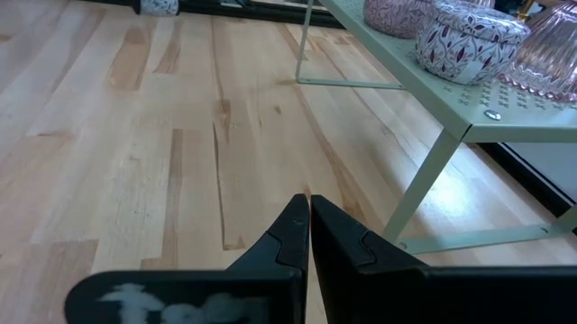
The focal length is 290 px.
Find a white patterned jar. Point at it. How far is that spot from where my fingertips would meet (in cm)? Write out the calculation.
Where the fingertips would meet: at (315, 210), depth ~ 10.9 cm
White patterned jar: at (470, 37), depth ~ 17.1 cm
Ahead = object depth - fingertip depth = 17.1 - 10.9 = 6.2 cm
Right of the fingertips ~ 9.8 cm
Down from the fingertips ~ -9.1 cm
Total distance = sqrt(ahead**2 + right**2 + down**2) = sqrt(6.2**2 + 9.8**2 + (-9.1)**2) = 14.7 cm
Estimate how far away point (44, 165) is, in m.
0.25
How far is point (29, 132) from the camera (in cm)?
27.8
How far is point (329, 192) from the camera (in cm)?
29.0
